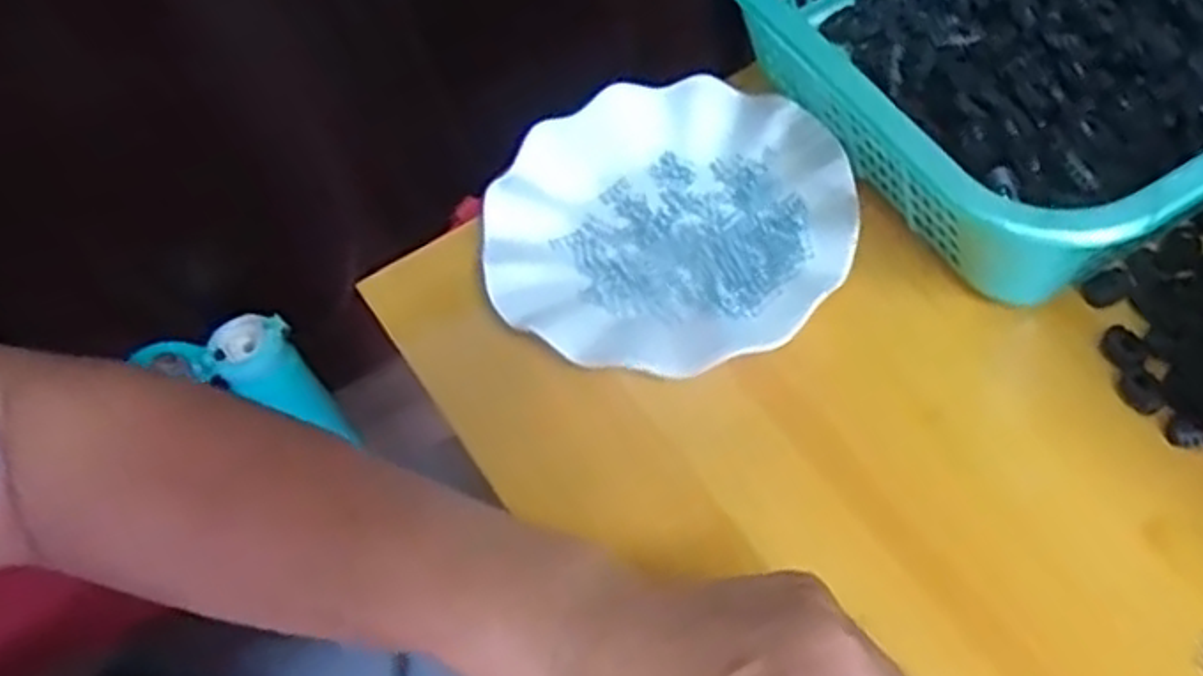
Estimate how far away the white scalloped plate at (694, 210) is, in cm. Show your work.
Endpoints: (481, 225), (861, 225)
True span ~ 19.4 cm
Apparent span = 861 - 481 = 380 px
Focal length ~ 1040 px
Depth = focal length * true span / apparent span = 1040 * 19.4 / 380 = 53.1 cm
